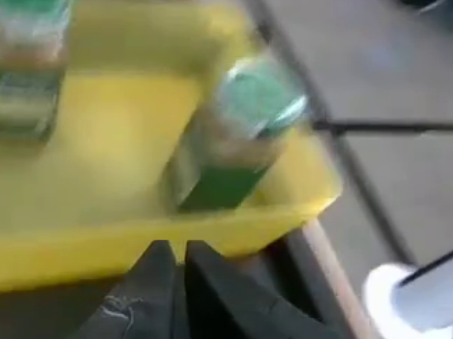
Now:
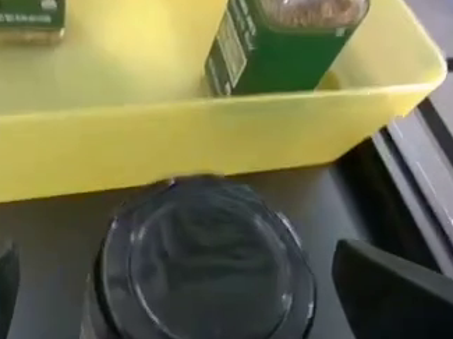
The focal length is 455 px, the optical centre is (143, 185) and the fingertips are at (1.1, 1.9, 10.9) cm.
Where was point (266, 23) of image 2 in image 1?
[209, 160]
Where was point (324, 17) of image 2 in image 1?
[248, 160]
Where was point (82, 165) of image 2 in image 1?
[70, 267]
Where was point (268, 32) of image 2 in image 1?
[209, 167]
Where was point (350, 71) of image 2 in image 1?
[273, 187]
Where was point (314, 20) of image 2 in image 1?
[241, 161]
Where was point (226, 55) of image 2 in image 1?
[180, 172]
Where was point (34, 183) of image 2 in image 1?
[30, 280]
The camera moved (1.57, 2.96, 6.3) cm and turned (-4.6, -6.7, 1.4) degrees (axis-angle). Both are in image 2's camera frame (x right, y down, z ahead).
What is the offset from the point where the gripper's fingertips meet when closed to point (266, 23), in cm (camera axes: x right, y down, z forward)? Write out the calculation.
Same point in image 1: (209, 160)
Lens distortion: small
Corrected for the turn = (209, 160) rotated by (4.6, 6.7, -1.4) degrees = (264, 120)
Parallax in y = 120 − 23 = 97 px
Pixels from centre = 120 − 185 = -65 px
Depth = (focal length × move down − pixels from centre × move ahead) ÷ parallax = (455 × 2.96 − (-65) × 6.3) ÷ 97 = (1346.8 − (-409.5)) ÷ 97 = 1756.3 ÷ 97 = 18.1 cm
Right of the camera = (x − centre x) × depth ÷ focal length = (266 − 143) × 18.1 ÷ 455 = 4.9 cm
Down from the camera = (y − centre y) × depth ÷ focal length = (23 − 185) × 18.1 ÷ 455 = -6.4 cm
From the fingertips = (right, down, depth) − fingertips = (4.9, -6.4, 18.1) − (1.1, 1.9, 10.9) = (3.8, -8.3, 7.2) cm
Between the fingers? no
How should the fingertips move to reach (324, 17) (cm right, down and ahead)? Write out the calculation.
Same point in image 1: (248, 160)
Lens distortion: small
Corrected for the turn = (248, 160) rotated by (4.6, 6.7, -1.4) degrees = (306, 118)
Parallax in y = 118 − 17 = 101 px
Pixels from centre = 118 − 185 = -67 px
Depth = (focal length × move down − pixels from centre × move ahead) ÷ parallax = (455 × 2.96 − (-67) × 6.3) ÷ 101 = (1346.8 − (-422.1)) ÷ 101 = 1768.9 ÷ 101 = 17.5 cm
Right of the camera = (x − centre x) × depth ÷ focal length = (324 − 143) × 17.5 ÷ 455 = 7.0 cm
Down from the camera = (y − centre y) × depth ÷ focal length = (17 − 185) × 17.5 ÷ 455 = -6.5 cm
From the fingertips = (right, down, depth) − fingertips = (7.0, -6.5, 17.5) − (1.1, 1.9, 10.9) = (5.9, -8.4, 6.6) cm
Between the fingers? no
